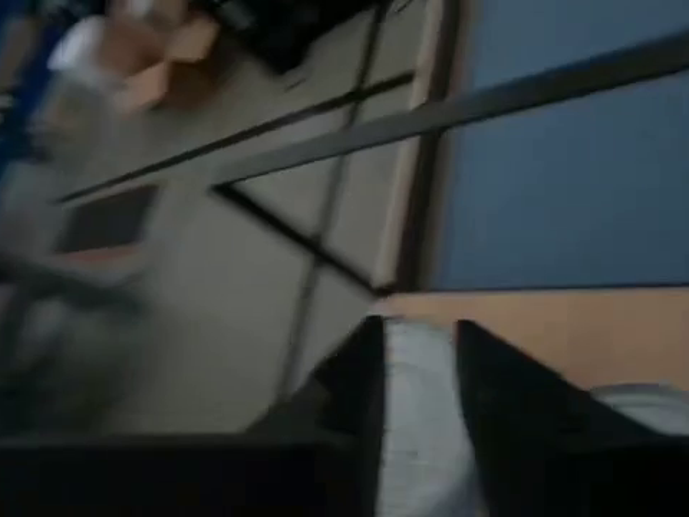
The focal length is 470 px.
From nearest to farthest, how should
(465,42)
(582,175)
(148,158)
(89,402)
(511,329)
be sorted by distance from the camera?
(511,329) < (582,175) < (465,42) < (89,402) < (148,158)

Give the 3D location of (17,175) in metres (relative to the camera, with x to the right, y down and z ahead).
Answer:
(-2.550, -0.647, 3.862)

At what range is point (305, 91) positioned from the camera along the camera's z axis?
84.57 inches

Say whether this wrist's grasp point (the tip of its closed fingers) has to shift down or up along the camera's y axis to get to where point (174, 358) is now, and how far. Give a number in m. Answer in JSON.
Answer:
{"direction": "down", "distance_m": 0.398}

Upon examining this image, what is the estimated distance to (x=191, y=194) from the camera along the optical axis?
2485 millimetres

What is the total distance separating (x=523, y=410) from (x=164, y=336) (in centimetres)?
223.0

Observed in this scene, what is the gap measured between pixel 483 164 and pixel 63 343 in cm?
293.8

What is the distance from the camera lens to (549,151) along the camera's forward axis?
1.004ft

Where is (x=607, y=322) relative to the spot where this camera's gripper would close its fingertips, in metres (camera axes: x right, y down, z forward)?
(0.100, 0.009, 0.093)

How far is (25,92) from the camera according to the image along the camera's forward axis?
3785mm

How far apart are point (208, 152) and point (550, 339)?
2551 millimetres

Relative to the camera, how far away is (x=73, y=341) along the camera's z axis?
2.656m

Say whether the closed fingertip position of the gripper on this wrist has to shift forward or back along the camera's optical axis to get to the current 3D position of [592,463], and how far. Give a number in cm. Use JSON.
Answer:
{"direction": "back", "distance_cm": 5.8}

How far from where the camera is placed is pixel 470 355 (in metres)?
0.091

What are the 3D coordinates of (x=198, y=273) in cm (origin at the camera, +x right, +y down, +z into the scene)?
(-64.5, 6.8, 214.1)

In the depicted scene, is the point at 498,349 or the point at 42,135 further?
the point at 42,135

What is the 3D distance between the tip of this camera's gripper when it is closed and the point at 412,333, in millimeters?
87

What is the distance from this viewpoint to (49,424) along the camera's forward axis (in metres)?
2.361

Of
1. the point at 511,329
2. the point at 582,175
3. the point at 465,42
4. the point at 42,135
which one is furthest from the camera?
the point at 42,135

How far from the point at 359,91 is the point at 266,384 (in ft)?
3.853

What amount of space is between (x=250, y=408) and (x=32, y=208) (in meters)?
3.203

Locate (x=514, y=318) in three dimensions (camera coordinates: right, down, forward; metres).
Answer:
(0.087, 0.031, 0.232)

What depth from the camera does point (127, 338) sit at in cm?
232.6

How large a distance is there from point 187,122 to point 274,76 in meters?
0.794

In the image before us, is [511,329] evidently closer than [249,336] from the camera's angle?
Yes

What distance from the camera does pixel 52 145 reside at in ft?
13.027

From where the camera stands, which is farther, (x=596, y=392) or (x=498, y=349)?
(x=596, y=392)
